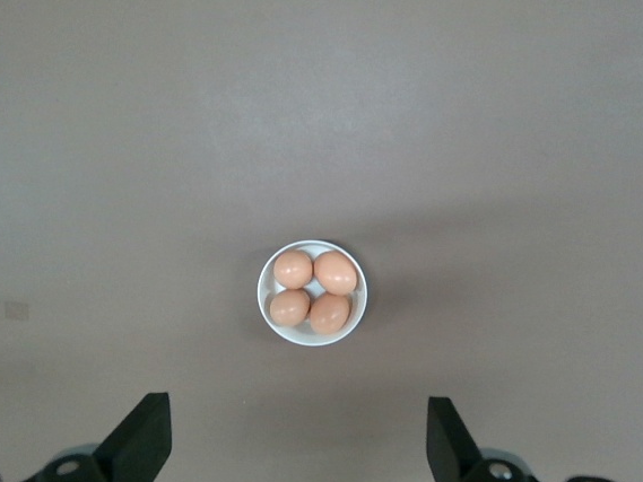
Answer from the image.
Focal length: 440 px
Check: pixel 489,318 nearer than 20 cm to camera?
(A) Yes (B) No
(B) No
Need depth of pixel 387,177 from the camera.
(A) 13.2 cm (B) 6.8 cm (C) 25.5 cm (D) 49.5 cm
(D) 49.5 cm
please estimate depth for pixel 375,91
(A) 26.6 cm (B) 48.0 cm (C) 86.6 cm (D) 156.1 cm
(B) 48.0 cm
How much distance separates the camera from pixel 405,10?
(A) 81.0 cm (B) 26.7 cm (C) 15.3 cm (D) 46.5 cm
(D) 46.5 cm
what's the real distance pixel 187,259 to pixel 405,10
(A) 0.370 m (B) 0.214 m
(A) 0.370 m
